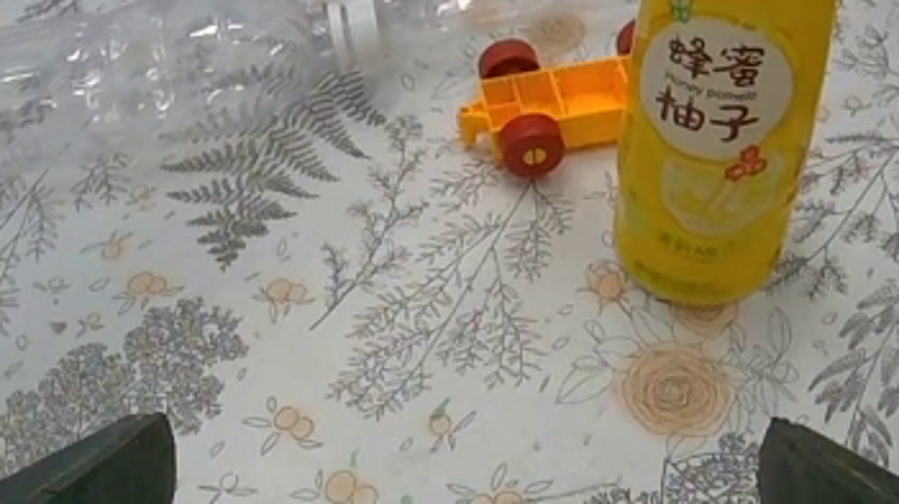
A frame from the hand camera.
When passing the yellow bottle at (738, 6) over to the white cap at (357, 37), does the object travel leftward in the photo?
yes
First claim: the white cap at (357, 37) is nearer the camera than the yellow bottle at (738, 6). Second claim: the yellow bottle at (738, 6) is nearer the camera than the white cap at (357, 37). Which is false, the second claim or the first claim?
the first claim
If a tool sits on the left side of the yellow bottle at (738, 6) in the camera's view and pushes it sideways, will the yellow bottle at (738, 6) move away from the gripper?
yes
If the gripper slid straight sideways into the white cap at (357, 37), which side of the white cap at (357, 37), as the camera sees it, would not take the hit, right or left?
left
If the two were slid sideways, each keeping its distance from the camera, until they overlapped in the picture, which of the white cap at (357, 37) or the yellow bottle at (738, 6) would be on top?
the yellow bottle
